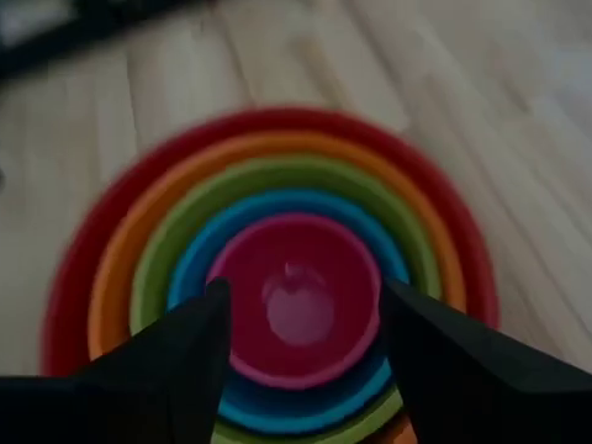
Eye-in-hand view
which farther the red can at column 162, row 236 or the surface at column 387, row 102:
Not in frame.
camera-to-surface at column 341, row 49 distance:
43.9 cm.
sensor-to-magenta pink bowl at column 297, row 300 distance:
27.9 cm.
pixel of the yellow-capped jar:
No yellow-capped jar visible.
distance between the surface at column 22, row 301 and the surface at column 19, row 82:
33.2 cm.
